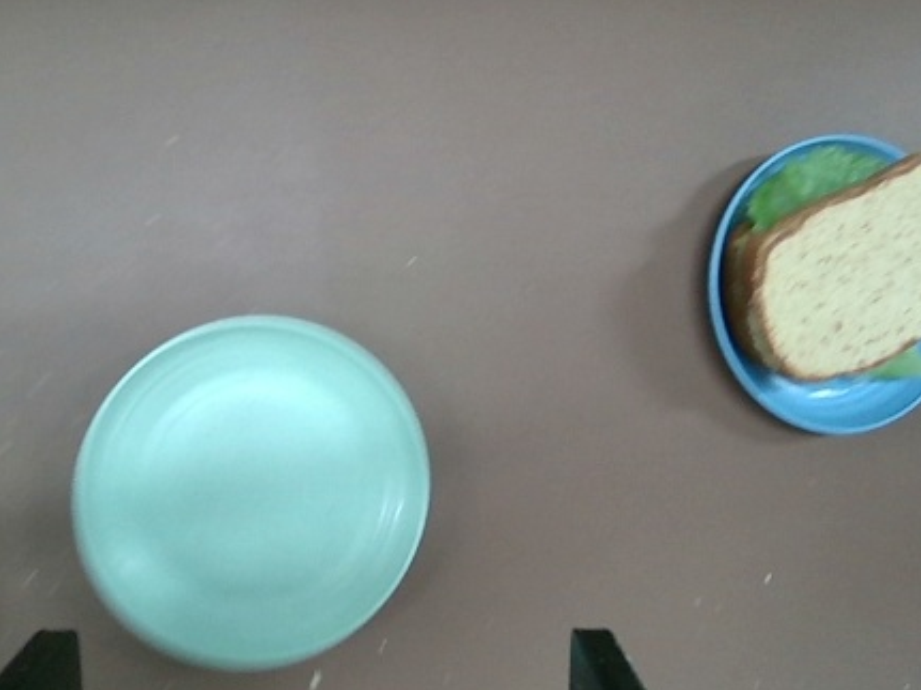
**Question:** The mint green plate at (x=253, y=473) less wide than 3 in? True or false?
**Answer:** False.

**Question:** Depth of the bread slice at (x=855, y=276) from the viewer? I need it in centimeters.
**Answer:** 50.6 cm.

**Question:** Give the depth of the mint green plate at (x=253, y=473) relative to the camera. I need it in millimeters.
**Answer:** Somewhere near 490 mm.

